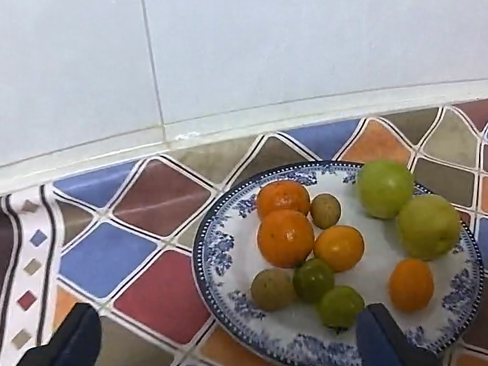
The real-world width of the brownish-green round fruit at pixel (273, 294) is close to one inch.
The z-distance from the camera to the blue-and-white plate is nine inches.
